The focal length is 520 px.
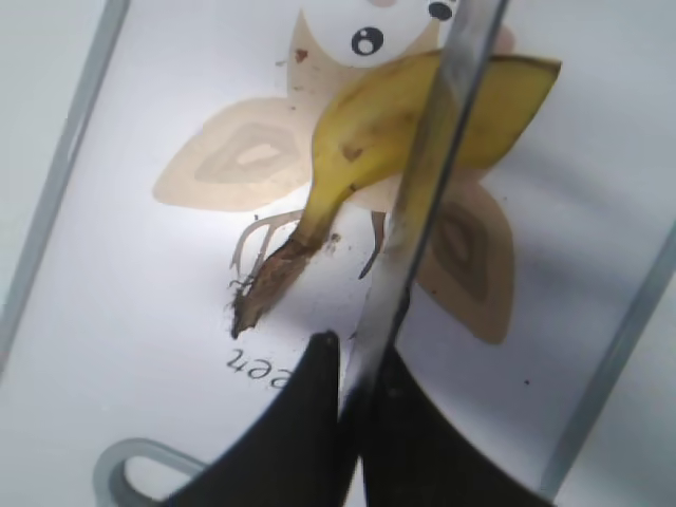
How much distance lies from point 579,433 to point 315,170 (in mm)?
141

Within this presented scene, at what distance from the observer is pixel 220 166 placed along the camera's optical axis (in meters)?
0.186

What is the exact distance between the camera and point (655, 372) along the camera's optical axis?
0.637 ft

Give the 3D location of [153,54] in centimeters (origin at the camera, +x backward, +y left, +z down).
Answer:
(-18.1, 6.5, -6.4)

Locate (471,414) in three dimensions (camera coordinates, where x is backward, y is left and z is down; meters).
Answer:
(-0.196, -0.049, 0.067)

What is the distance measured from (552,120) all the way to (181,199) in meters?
0.134

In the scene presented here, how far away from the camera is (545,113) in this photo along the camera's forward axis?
0.179m

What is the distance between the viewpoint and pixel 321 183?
168 millimetres

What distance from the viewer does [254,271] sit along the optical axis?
0.191m

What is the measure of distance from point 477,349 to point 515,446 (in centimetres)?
4.1

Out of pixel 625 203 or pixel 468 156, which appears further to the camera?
pixel 625 203

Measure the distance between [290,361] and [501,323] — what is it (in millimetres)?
79

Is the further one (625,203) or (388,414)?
(625,203)

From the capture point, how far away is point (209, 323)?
0.195 m

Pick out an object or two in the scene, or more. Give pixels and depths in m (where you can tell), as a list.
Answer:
- blade [423,211]
- banana [371,136]: 0.158 m

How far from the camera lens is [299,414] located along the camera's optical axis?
0.084 meters

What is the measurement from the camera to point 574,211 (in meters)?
0.184

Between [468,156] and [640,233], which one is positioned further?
[640,233]
